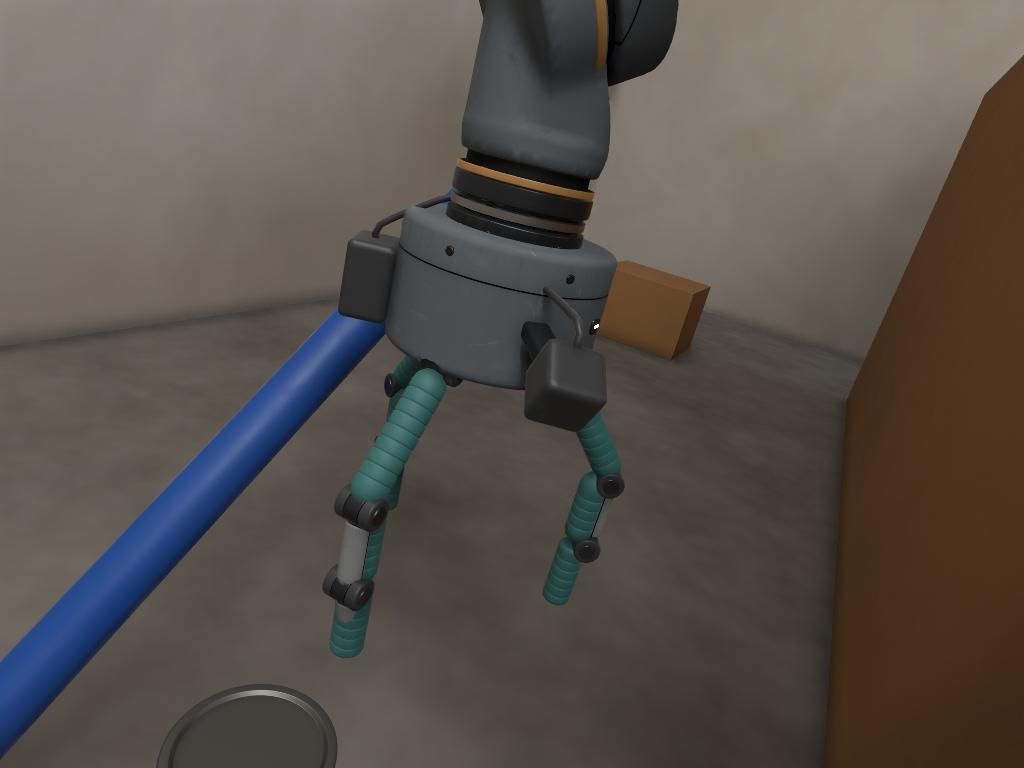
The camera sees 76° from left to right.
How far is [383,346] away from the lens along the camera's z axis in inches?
50.19

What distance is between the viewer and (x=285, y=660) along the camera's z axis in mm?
534

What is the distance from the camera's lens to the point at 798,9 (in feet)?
6.95

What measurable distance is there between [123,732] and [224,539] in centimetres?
22.2

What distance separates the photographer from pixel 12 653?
351mm

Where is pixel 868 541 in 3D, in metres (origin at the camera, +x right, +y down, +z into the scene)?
(0.408, 0.180, 0.752)

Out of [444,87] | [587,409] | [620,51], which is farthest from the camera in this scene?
[444,87]

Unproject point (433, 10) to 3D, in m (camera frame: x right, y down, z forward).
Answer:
(-0.171, -0.813, 1.431)

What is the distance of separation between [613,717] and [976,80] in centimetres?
224.1

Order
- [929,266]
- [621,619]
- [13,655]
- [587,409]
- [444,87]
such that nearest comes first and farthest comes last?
[587,409] < [13,655] < [621,619] < [929,266] < [444,87]

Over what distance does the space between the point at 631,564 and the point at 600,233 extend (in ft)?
6.48

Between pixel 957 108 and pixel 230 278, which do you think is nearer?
pixel 230 278

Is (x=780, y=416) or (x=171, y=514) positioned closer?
(x=171, y=514)

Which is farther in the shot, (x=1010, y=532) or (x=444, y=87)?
(x=444, y=87)

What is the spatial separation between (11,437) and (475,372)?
702 mm

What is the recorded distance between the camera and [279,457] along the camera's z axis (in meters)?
0.81

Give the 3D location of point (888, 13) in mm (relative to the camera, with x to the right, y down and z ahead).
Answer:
(1154, -1136, 2016)

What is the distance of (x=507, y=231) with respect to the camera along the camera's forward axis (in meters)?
0.27

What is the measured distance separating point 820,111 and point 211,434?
7.028 feet

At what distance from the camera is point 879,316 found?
7.213 ft

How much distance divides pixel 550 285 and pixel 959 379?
0.57m

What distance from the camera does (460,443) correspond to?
3.177ft

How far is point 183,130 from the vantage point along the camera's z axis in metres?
1.03
